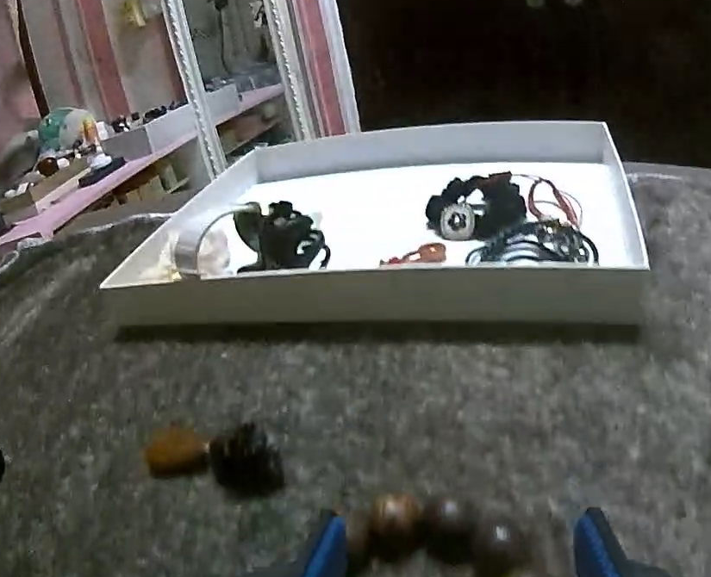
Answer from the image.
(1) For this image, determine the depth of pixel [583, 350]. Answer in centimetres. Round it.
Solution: It's about 22 centimetres away.
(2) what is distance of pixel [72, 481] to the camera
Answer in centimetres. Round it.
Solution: About 22 centimetres from the camera.
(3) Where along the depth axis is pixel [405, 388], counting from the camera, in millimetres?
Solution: Estimated at 224 millimetres.
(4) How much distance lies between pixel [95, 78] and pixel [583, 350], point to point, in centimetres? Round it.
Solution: Approximately 212 centimetres.
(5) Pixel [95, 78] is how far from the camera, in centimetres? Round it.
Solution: Pixel [95, 78] sits about 178 centimetres away.
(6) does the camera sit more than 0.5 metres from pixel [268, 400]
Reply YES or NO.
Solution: NO
